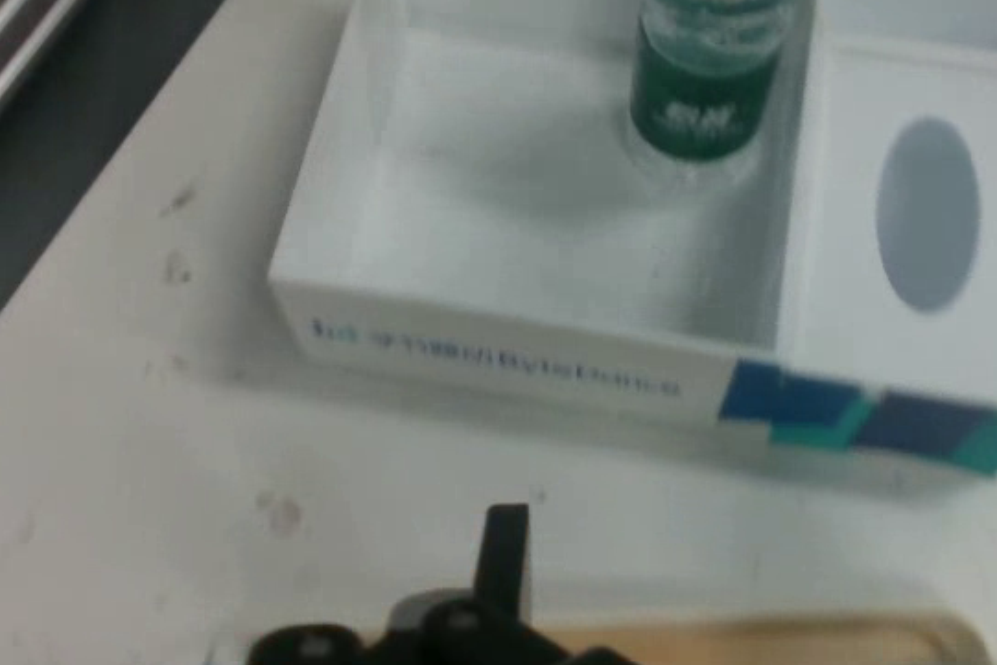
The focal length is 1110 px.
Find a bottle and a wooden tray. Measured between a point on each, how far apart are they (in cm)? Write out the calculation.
Bottle: at (714, 35), depth ≈ 43.4 cm
Wooden tray: at (773, 654), depth ≈ 42.3 cm
Gap in the image plane ≈ 23.8 cm
Depth gap = 43.4 − 42.3 = 1.1 cm
Total distance = √(gap in the image plane² + depth gap²) = √(23.8² + 1.1²) = 23.8 cm
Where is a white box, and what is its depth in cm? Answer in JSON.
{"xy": [533, 291], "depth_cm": 48.5}
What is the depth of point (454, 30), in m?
0.546
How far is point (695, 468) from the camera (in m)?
0.454
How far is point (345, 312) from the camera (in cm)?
42.7
